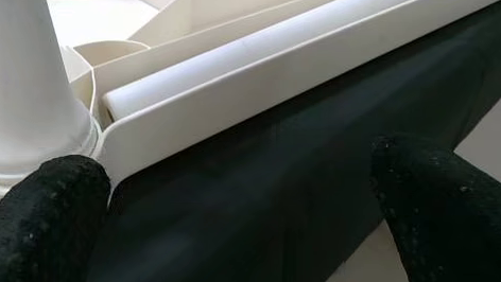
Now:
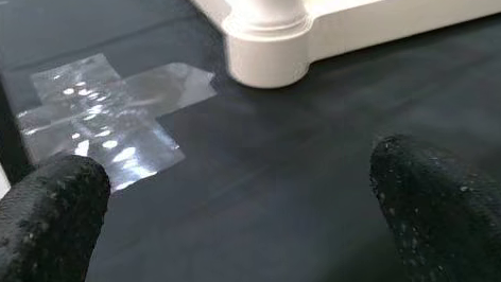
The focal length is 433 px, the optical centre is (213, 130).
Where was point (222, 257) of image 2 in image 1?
out of view
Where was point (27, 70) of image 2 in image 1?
out of view
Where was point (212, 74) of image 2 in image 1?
hidden
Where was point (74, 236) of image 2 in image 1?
on the gripper
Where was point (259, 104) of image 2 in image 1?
hidden
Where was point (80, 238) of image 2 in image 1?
on the gripper
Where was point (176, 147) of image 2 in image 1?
hidden
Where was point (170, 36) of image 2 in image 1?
hidden
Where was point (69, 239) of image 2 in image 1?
on the gripper
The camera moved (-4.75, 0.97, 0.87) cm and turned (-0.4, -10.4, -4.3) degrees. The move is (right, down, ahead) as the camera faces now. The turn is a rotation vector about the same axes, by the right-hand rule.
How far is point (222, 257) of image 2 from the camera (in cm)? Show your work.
Match in image 1: out of view, so can't triangulate
Estimated depth ≈ 17.5 cm
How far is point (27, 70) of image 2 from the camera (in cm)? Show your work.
Match in image 1: out of view, so can't triangulate
Estimated depth ≈ 32.4 cm
